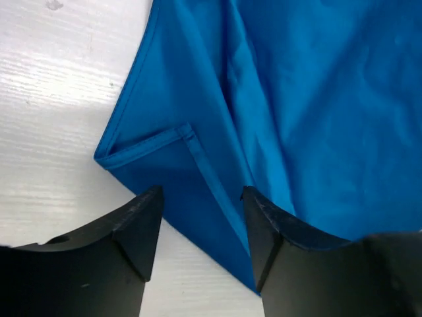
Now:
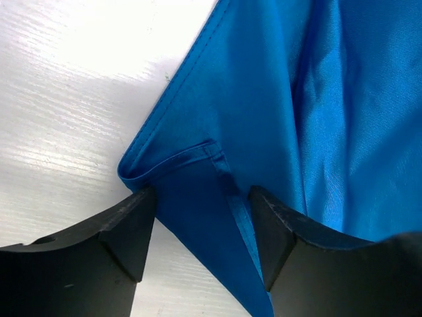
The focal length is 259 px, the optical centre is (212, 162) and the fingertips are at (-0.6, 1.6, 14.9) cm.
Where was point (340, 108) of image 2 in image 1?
[259, 88]
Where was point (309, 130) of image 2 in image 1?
[238, 108]
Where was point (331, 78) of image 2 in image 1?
[246, 65]
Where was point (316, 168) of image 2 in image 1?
[251, 137]
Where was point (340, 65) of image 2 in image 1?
[250, 54]
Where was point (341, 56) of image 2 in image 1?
[250, 47]
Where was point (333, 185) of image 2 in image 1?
[269, 151]
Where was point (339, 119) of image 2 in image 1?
[260, 97]
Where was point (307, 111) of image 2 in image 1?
[233, 94]
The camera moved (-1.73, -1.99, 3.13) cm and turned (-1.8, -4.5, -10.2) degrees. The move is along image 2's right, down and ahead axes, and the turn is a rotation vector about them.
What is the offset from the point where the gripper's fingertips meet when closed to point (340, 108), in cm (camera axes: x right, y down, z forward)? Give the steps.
Same point in image 1: (259, 88)
Lens distortion: small
With the camera's turn undone = (259, 88) rotated by (1.8, 4.5, 10.2) degrees = (294, 89)
Parallax in x = 294 − 340 = -46 px
Pixels from centre = 294 − 212 = 82 px
Depth = (focal length × move right − pixels from centre × move ahead) / parallax = (259 × (-1.73) − 82 × 3.13) / (-46) = (-448.07 − 256.66) / (-46) = -704.73 / (-46) = 15.3 cm
Right of the camera = (x − centre x) × depth / focal length = (340 − 212) × 15.3 / 259 = 7.6 cm
Down from the camera = (y − centre y) × depth / focal length = (108 − 162) × 15.3 / 259 = -3.2 cm
From the fingertips = (right, down, depth) − fingertips = (7.6, -3.2, 15.3) − (-0.6, 1.6, 14.9) = (8.2, -4.8, 0.4) cm
Between the fingers? no
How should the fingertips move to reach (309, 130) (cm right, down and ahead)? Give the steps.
Same point in image 1: (238, 108)
Lens distortion: small
With the camera's turn undone = (238, 108) rotated by (1.8, 4.5, 10.2) degrees = (269, 106)
Parallax in x = 269 − 309 = -40 px
Pixels from centre = 269 − 212 = 57 px
Depth = (focal length × move right − pixels from centre × move ahead) / parallax = (259 × (-1.73) − 57 × 3.13) / (-40) = (-448.07 − 178.41) / (-40) = -626.48 / (-40) = 15.7 cm
Right of the camera = (x − centre x) × depth / focal length = (309 − 212) × 15.7 / 259 = 5.9 cm
Down from the camera = (y − centre y) × depth / focal length = (130 − 162) × 15.7 / 259 = -1.9 cm
From the fingertips = (right, down, depth) − fingertips = (5.9, -1.9, 15.7) − (-0.6, 1.6, 14.9) = (6.5, -3.5, 0.8) cm
Between the fingers? no
